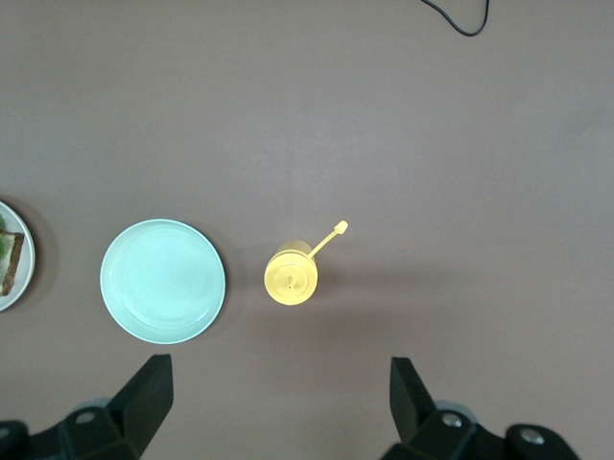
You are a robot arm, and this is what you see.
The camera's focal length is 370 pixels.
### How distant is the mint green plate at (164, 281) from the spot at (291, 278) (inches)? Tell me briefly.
~10.9 inches

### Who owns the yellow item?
Can't tell from the photo.

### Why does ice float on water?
Ice floats because it is less dense than liquid water.

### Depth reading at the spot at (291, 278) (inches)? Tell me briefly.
The camera is 16.6 inches from the spot at (291, 278).

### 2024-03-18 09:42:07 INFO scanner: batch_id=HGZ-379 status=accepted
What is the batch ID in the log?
The batch ID is HGZ-379.

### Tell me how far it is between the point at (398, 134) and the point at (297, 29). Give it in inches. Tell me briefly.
Estimated: 8.8 inches.

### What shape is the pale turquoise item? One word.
Round

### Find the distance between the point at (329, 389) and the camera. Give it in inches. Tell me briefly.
24.0 inches.

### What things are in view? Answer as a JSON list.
["turquoise plate", "yellow container with a stick-like part", "white plate", "bread with green topping", "dark cable", "black gripper fingers"]

